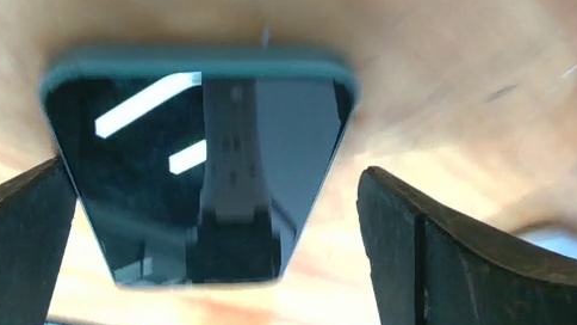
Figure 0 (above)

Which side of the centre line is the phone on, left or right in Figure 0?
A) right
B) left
B
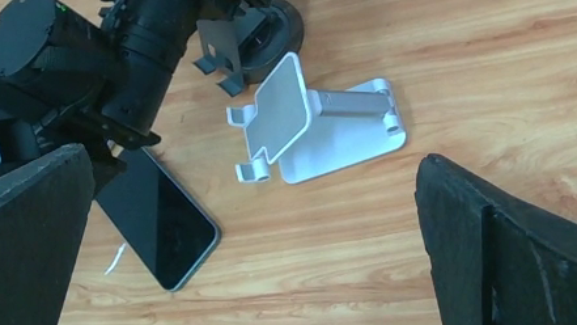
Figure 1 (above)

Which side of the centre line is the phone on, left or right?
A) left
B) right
A
